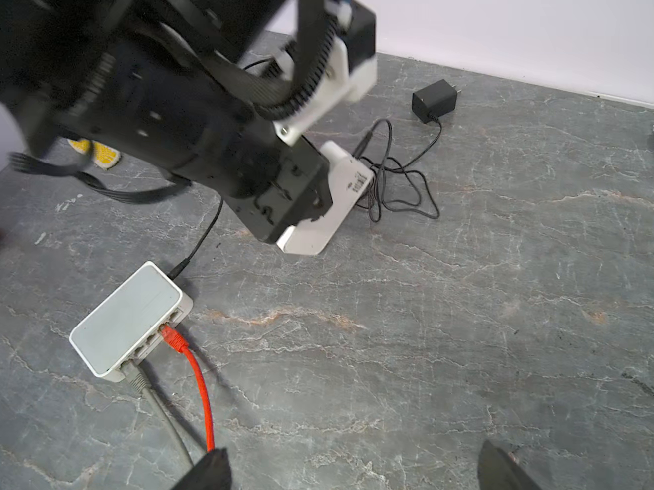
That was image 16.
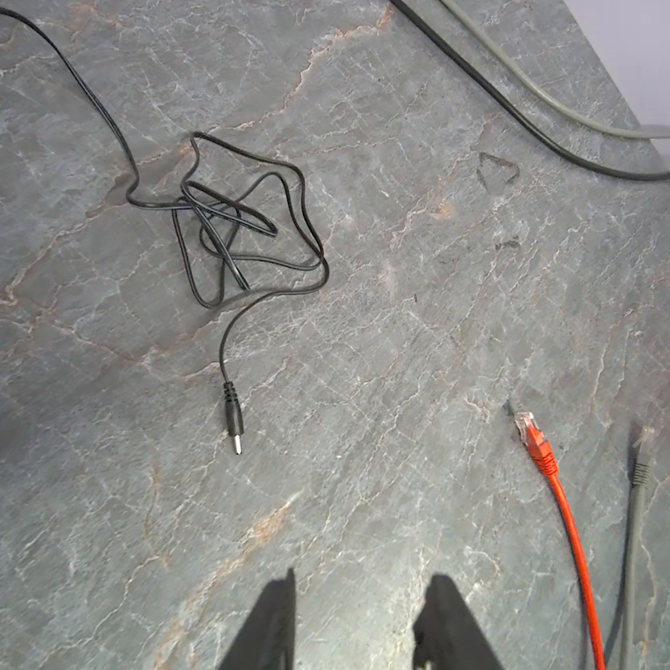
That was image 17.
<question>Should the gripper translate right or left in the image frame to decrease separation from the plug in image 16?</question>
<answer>Right.</answer>
